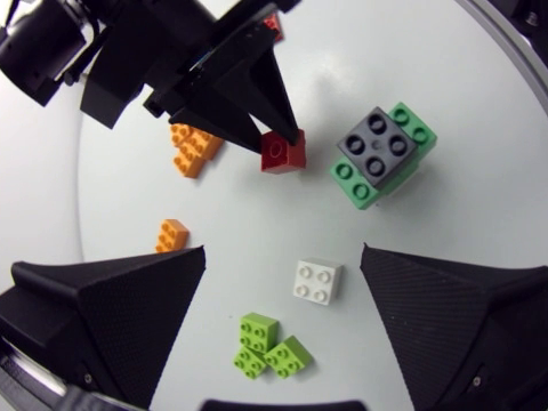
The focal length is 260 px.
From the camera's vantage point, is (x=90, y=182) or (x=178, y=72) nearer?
(x=178, y=72)

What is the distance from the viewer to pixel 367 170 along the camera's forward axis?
121 millimetres

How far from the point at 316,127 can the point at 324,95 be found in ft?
0.104

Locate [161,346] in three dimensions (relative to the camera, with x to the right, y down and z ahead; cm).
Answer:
(-3.8, 4.8, 7.2)

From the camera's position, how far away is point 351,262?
0.200 metres

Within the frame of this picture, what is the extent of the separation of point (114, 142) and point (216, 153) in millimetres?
329

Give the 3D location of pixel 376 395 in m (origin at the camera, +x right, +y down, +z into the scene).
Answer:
(0.090, 0.176, 0.176)

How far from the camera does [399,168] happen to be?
0.396 feet

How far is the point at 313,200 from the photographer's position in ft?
0.723

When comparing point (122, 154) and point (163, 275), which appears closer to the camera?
point (163, 275)

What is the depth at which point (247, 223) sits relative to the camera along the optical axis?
0.257 m

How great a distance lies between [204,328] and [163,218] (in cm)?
15.6

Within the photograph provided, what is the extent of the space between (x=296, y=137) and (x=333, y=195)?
6.0 centimetres

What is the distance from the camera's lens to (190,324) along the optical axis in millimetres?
299

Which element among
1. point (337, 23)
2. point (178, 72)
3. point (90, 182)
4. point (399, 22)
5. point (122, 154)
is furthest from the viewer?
point (90, 182)

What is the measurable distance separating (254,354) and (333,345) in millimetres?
77

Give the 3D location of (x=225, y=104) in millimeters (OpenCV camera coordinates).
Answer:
(-38, -78, 188)

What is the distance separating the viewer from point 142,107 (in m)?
0.401

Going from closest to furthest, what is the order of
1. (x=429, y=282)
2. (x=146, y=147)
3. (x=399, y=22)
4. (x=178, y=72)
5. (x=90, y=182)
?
(x=429, y=282) → (x=178, y=72) → (x=399, y=22) → (x=146, y=147) → (x=90, y=182)

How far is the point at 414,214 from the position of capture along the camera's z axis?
17.5 centimetres

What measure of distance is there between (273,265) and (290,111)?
0.140m

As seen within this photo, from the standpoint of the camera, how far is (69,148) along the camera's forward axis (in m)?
0.629

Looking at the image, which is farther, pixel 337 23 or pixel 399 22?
pixel 337 23
